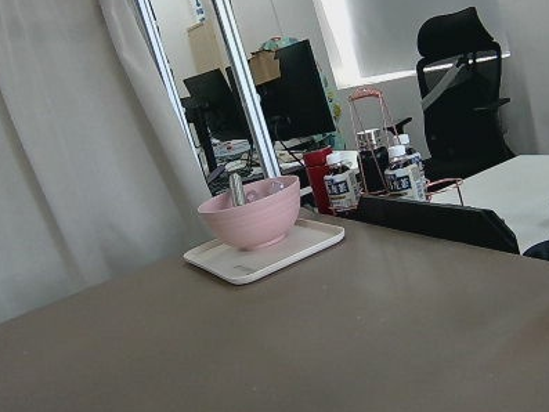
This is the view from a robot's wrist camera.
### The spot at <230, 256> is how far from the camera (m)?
1.18

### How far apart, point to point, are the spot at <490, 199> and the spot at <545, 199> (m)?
0.13

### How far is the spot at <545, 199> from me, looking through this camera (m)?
1.26

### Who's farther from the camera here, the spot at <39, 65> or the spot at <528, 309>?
spot at <39, 65>

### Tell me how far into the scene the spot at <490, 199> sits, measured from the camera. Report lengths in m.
1.37

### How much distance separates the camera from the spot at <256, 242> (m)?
1.16

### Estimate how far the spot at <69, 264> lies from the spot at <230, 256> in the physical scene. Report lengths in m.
0.81

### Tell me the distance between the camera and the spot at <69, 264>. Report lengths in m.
1.83

